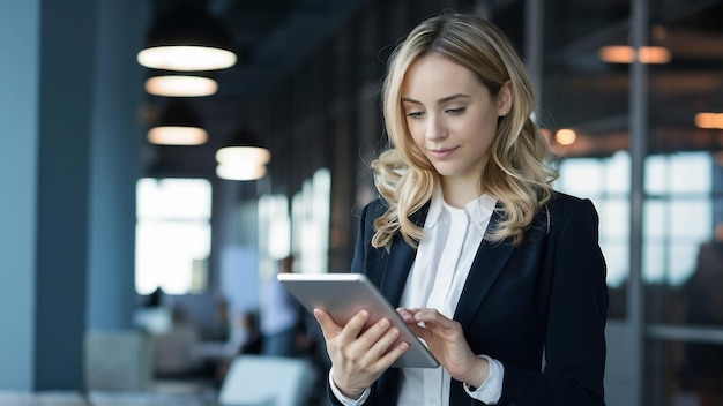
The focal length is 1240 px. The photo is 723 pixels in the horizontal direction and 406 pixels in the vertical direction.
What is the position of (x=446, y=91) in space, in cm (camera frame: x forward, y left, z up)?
(168, -12, 15)

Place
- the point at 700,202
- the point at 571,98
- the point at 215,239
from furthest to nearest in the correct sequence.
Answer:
the point at 215,239 → the point at 571,98 → the point at 700,202

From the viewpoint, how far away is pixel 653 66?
20.5 ft

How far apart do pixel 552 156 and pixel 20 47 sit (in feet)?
11.5

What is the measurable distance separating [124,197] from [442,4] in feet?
9.42

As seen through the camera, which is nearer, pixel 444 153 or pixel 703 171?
pixel 444 153

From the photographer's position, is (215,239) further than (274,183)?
Yes

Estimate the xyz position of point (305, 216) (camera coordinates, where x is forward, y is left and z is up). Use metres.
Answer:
(15.87, 0.72, -0.17)

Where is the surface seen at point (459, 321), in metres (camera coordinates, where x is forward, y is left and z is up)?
(1.67, -0.13, -0.16)

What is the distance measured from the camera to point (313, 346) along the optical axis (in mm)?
11469

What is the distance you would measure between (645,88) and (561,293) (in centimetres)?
481

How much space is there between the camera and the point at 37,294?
4.97m

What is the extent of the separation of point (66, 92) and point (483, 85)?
3.58m

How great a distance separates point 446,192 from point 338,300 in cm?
34

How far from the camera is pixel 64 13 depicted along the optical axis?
196 inches

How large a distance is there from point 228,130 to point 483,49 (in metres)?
25.9

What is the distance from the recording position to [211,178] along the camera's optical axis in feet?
103

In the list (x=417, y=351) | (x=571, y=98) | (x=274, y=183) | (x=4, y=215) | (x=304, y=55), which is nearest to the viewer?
(x=417, y=351)

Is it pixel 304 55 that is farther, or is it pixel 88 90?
pixel 304 55

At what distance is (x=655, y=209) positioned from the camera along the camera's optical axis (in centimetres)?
628

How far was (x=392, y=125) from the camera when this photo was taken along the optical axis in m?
1.74

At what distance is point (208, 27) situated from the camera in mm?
5988

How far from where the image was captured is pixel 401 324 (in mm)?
1540
